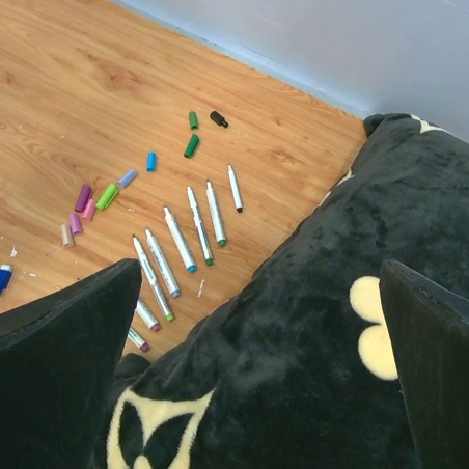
**Question:** Find the left/right offset of the black pillow at column 282, row 381 relative to the tips of the gripper.
**Answer:** 0.5 inches to the right

**Question:** how far forward must the claw go to be level with the black pillow at column 282, row 381
**Answer:** 1.5 inches

